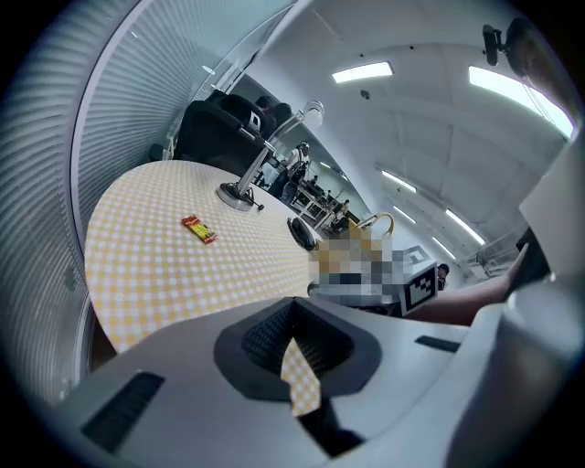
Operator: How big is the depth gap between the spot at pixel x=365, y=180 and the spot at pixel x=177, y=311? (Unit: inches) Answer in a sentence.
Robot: From the camera, the spot at pixel x=365, y=180 is more distant than the spot at pixel x=177, y=311 by 187.1 inches.
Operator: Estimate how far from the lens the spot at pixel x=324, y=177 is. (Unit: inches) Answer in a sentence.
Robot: The spot at pixel x=324, y=177 lies at roughly 198.5 inches from the camera.
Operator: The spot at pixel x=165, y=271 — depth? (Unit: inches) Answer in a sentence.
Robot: Along the camera's viewing axis, the spot at pixel x=165, y=271 is 6.7 inches out.
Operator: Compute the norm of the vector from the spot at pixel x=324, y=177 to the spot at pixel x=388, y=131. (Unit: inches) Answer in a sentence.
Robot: distance from the spot at pixel x=324, y=177 to the spot at pixel x=388, y=131 is roughly 108.0 inches
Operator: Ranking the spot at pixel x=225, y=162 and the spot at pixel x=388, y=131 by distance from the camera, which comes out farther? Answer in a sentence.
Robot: Out of the spot at pixel x=225, y=162 and the spot at pixel x=388, y=131, the one further from the camera is the spot at pixel x=388, y=131.
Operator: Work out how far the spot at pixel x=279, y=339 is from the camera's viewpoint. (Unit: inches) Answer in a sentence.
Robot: In camera coordinates, the spot at pixel x=279, y=339 has a depth of 3.2 inches.
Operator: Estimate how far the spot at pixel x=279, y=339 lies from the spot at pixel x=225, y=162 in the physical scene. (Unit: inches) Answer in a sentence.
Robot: distance from the spot at pixel x=225, y=162 to the spot at pixel x=279, y=339 is roughly 32.5 inches
